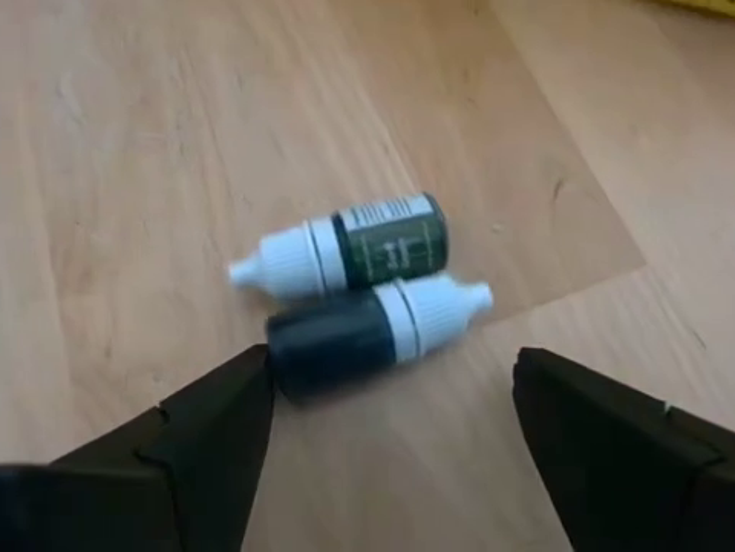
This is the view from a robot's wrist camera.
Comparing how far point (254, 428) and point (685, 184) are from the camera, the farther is point (685, 184).
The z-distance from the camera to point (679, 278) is 13 centimetres.
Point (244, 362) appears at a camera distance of 9 centimetres.
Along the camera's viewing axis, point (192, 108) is 14 centimetres out.
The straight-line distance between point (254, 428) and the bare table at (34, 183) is 9 centimetres.
